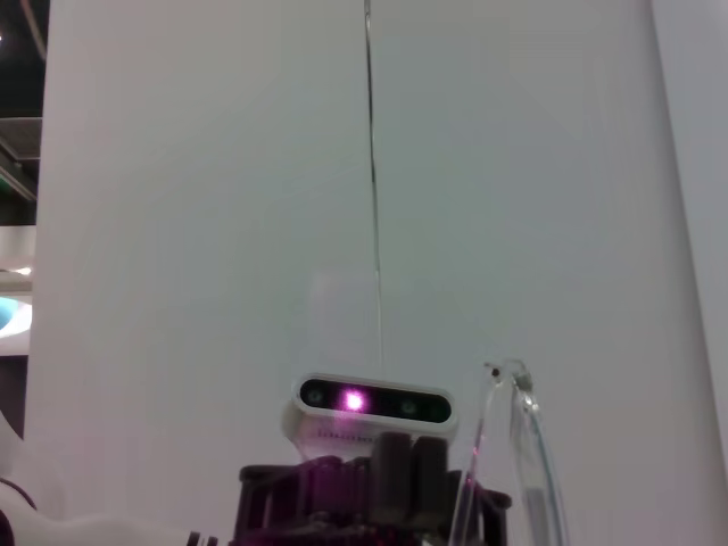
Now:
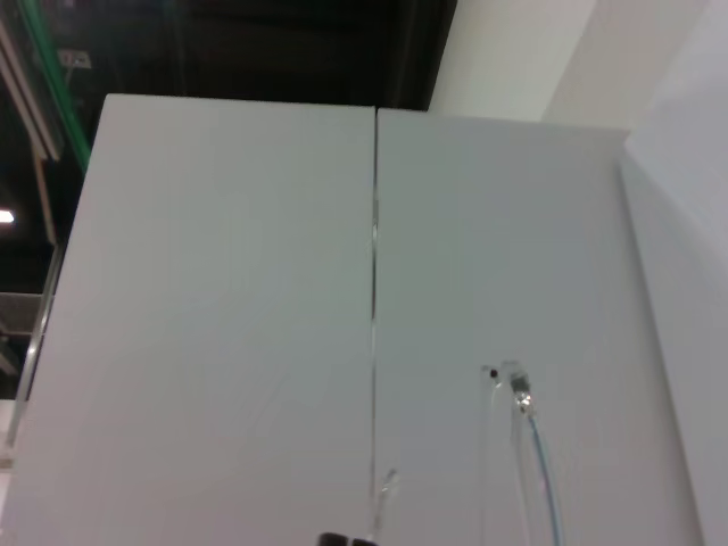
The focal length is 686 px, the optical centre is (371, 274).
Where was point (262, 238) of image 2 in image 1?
[247, 42]
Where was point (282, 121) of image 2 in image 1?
out of view
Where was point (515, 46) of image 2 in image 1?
out of view
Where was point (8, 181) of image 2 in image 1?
out of view
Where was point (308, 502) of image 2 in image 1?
[318, 306]
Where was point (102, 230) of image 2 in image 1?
[78, 44]
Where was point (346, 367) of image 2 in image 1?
[346, 177]
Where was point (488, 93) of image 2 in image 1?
out of view
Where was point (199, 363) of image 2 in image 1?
[198, 180]
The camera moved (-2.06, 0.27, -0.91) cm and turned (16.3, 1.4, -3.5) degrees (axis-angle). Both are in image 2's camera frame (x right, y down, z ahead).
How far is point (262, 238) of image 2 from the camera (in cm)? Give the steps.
Match in image 1: (247, 42)
Lens distortion: small
With the camera's turn undone = (247, 42) rotated by (-16.3, -1.4, 3.5) degrees = (245, 238)
Disparity in x = 245 - 262 = -17 px
Pixels from centre = 245 - 371 = -126 px
Depth = (focal length * move right - pixels from centre * move ahead) / disparity = (686 * (-2.06) - (-126) * (-0.91)) / (-17) = (-1413.16 - 114.66) / (-17) = -1527.82 / (-17) = 89.9 cm
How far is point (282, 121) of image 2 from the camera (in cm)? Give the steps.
Match in image 1: out of view, so can't triangulate
Depth ~ 99.4 cm
